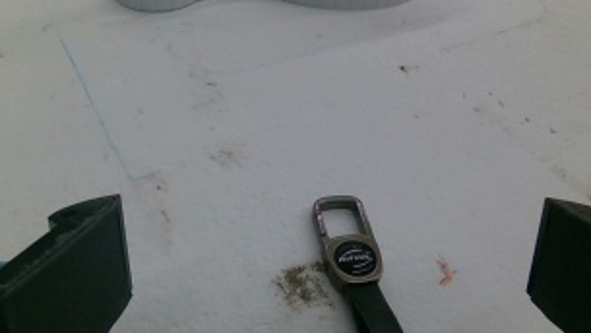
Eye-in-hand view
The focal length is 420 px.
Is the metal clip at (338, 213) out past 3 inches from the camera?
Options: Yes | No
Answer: Yes
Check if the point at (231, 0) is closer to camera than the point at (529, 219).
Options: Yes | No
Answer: No
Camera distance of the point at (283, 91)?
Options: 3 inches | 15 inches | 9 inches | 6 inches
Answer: 9 inches
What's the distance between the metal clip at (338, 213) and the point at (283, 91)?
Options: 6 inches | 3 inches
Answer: 3 inches
